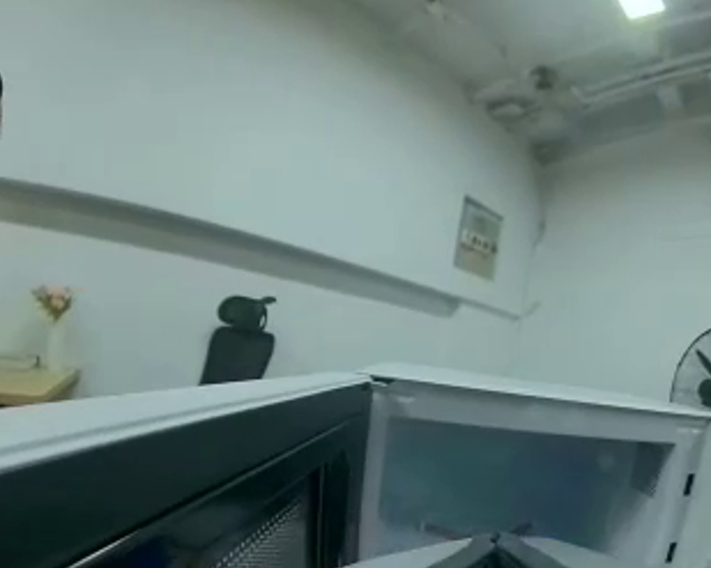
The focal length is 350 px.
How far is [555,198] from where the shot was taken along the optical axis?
8.941 ft

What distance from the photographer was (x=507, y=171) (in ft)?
8.932

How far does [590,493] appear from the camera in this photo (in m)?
0.328

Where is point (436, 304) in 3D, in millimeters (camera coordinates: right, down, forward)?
(551, 135, 2419)

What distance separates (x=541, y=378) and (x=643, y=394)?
81.9cm

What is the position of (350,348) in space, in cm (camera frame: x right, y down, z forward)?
(-3.7, 38.4, 214.8)

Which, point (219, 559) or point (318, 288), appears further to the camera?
point (318, 288)

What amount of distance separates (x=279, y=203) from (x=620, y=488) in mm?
1908

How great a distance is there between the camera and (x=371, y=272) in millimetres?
2197

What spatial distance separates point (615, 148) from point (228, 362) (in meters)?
3.094

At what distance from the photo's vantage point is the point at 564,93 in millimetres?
2195

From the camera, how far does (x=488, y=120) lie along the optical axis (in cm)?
264.6

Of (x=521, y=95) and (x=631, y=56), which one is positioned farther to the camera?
(x=521, y=95)

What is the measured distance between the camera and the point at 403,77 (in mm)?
2298

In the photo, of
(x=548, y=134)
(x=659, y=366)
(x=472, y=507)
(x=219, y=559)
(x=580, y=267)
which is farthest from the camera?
(x=548, y=134)

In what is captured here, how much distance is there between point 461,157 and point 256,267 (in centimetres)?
160.2

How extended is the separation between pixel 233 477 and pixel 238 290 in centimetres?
190.7

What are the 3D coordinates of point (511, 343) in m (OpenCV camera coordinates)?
(1.304, 0.482, 2.722)

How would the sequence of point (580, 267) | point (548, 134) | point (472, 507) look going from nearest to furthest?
1. point (472, 507)
2. point (580, 267)
3. point (548, 134)

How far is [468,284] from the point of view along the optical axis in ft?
8.131

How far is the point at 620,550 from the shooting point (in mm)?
236

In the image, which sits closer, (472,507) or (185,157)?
(472,507)

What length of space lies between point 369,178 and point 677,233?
207.3 centimetres
